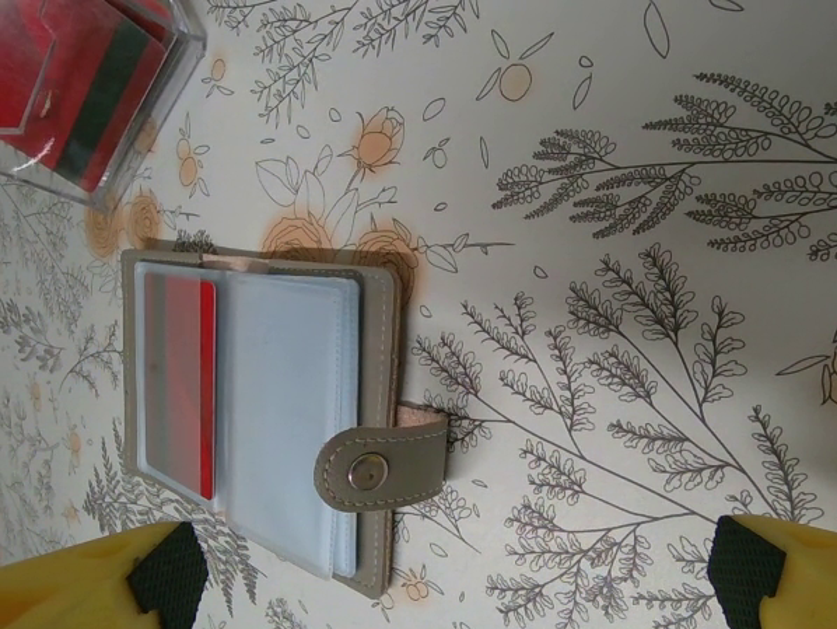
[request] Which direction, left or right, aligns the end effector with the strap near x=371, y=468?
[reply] Left
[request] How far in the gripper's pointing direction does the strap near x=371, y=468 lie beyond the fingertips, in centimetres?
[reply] Approx. 4.0 centimetres
